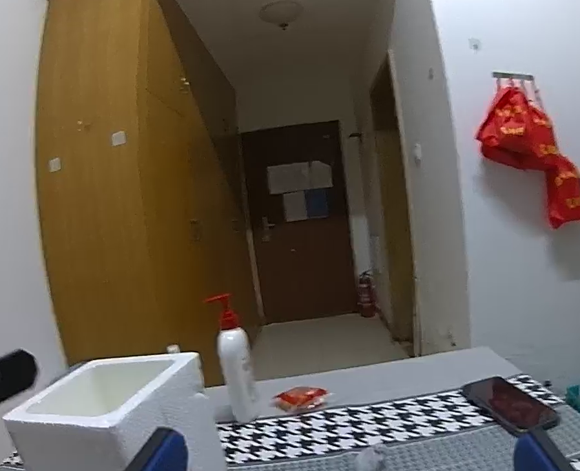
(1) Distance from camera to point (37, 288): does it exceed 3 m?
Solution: No.
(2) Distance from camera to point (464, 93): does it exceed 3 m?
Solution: No.
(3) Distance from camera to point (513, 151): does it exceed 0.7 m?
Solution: Yes.
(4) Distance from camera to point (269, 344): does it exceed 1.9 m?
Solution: Yes.
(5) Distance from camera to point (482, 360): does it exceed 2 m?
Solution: No.
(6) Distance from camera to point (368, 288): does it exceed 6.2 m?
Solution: No.
